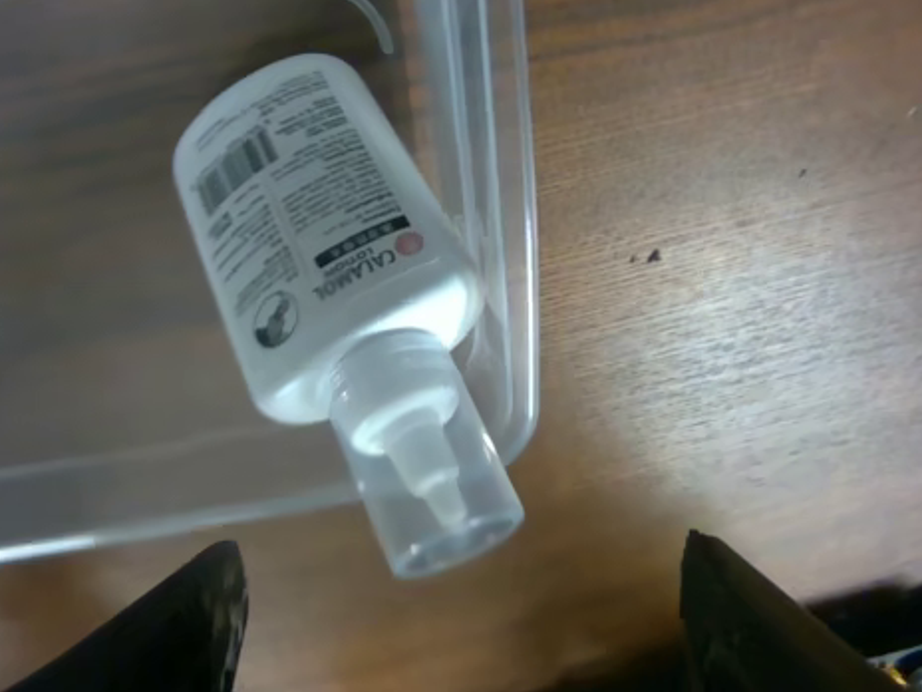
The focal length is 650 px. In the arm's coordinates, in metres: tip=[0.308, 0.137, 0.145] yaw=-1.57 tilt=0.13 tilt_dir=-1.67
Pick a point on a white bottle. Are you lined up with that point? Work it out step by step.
White bottle: pixel (340, 275)
Where the gripper would land: (413, 421)
Error right in the picture ≈ -0.014 m
Error up in the picture ≈ 0.023 m
Picture right, in the arm's axes = (cos(yaw), sin(yaw)) = (cos(-1.57), sin(-1.57)) = (0.001, -1.000)
Picture up, in the arm's axes = (-sin(yaw), cos(yaw)) = (1.000, 0.001)
Move = error right * picture right + error up * picture up = -0.014 * (0.001, -1.000) + 0.023 * (1.000, 0.001) = (0.023, 0.014) m
Goal = tip + move = (0.308, 0.137) + (0.023, 0.014) = (0.331, 0.151) m
Length of the move = sqrt(0.023^2 + 0.014^2) = 0.027 m
Lined up (within 0.02 m)? 0.027 >= 0.02, so no
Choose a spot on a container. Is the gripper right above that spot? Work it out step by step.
Container: pixel (36, 422)
Where the gripper would land: (413, 421)
Error right in the picture ≈ -0.136 m
Error up in the picture ≈ -0.061 m
Picture right, in the arm's axes = (cos(yaw), sin(yaw)) = (cos(-1.57), sin(-1.57)) = (0.001, -1.000)
Picture up, in the arm's axes = (-sin(yaw), cos(yaw)) = (1.000, 0.001)
Move = error right * picture right + error up * picture up = -0.136 * (0.001, -1.000) + (-0.061) * (1.000, 0.001) = (-0.061, 0.136) m
Goal = tip + move = (0.308, 0.137) + (-0.061, 0.136) = (0.247, 0.273) m
Length of the move = sqrt((-0.061)^2 + 0.136^2) = 0.149 m
Lined up (within 0.02 m)? 0.149 >= 0.02, so no
